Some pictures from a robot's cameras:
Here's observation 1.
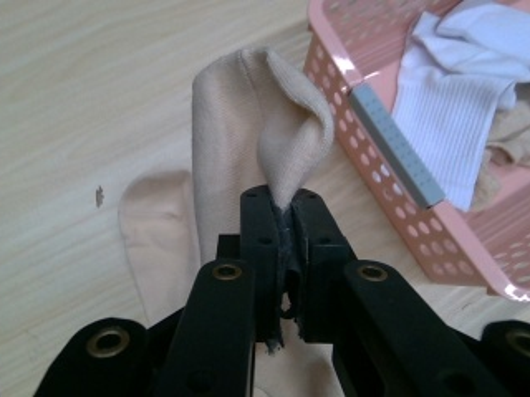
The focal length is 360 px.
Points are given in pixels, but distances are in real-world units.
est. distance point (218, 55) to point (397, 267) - 22.2cm
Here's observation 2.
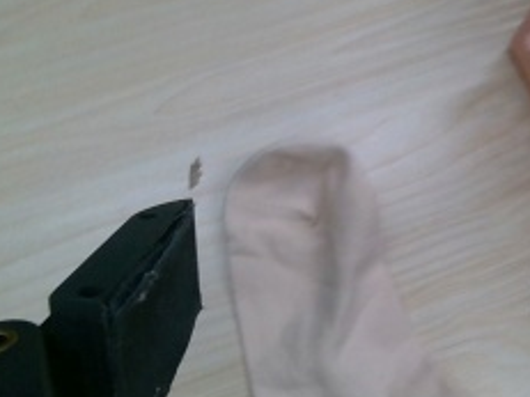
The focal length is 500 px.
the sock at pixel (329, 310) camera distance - 22.8cm
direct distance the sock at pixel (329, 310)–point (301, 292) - 1.5cm
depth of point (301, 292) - 23.2cm
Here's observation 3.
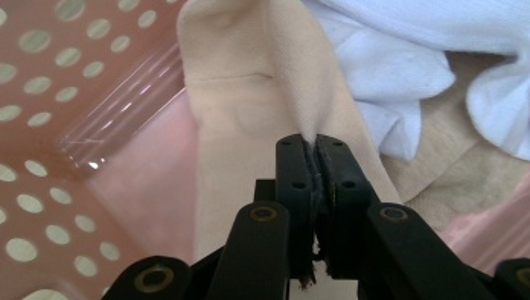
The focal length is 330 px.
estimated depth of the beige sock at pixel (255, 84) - 12.8cm
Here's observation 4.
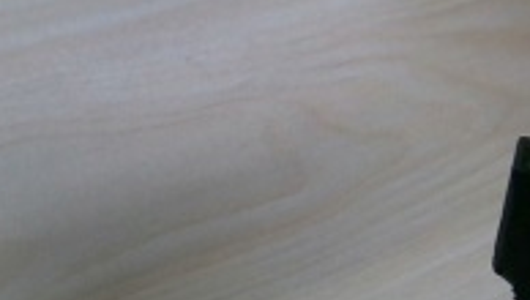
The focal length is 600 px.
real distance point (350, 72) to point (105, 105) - 7.2cm
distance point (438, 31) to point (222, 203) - 8.5cm
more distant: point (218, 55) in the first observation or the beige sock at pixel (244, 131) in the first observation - Point (218, 55) in the first observation
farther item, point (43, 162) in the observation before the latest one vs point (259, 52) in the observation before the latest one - Point (43, 162) in the observation before the latest one
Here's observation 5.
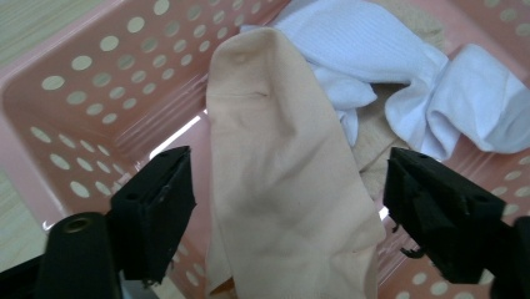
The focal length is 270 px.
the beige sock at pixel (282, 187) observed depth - 14.3cm
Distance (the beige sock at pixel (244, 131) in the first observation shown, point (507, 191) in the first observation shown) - 25.5cm
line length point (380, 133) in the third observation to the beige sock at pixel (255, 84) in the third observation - 5.0cm
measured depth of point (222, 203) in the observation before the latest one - 16.0cm
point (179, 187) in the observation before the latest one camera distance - 15.8cm
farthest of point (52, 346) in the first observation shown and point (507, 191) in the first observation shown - Point (507, 191) in the first observation shown
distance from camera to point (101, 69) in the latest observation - 13.3cm
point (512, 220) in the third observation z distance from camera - 14.7cm
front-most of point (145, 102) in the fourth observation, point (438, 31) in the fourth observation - Point (145, 102) in the fourth observation
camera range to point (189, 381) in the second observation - 22.3cm
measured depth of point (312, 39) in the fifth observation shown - 17.6cm
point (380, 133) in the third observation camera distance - 10.8cm
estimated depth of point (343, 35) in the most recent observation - 18.0cm
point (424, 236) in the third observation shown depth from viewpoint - 6.3cm
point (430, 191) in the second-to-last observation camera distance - 17.6cm
